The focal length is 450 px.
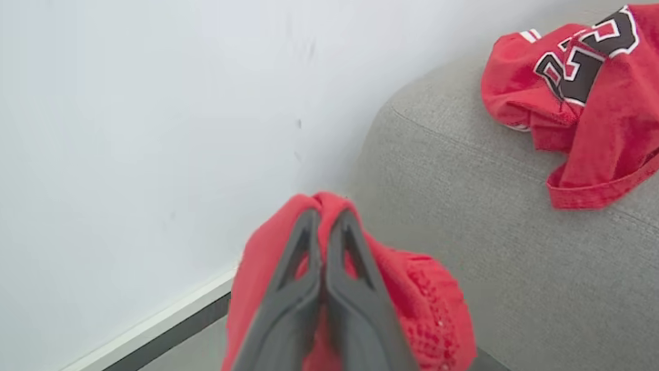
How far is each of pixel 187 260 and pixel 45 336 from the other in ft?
0.585

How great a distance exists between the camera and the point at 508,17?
855 millimetres

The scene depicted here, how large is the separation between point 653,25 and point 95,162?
20.26 inches

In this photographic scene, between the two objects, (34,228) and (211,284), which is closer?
(34,228)

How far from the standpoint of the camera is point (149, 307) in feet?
1.793

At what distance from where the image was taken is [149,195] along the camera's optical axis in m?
0.488

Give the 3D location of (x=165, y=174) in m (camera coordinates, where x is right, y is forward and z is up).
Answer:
(-0.184, 0.492, 0.013)

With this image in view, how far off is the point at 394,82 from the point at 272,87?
24.0cm

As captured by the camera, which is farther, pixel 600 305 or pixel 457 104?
pixel 457 104

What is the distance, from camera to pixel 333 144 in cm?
66.8

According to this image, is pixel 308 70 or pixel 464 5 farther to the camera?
pixel 464 5

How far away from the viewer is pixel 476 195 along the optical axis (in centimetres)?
41.2

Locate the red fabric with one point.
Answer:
(427, 308)

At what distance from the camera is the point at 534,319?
15.15 inches

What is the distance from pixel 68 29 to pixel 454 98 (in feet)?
1.252

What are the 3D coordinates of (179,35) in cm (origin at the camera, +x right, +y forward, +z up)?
(-15.0, 44.4, 15.2)

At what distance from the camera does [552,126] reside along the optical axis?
35.3cm

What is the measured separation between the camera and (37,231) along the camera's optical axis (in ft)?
1.373
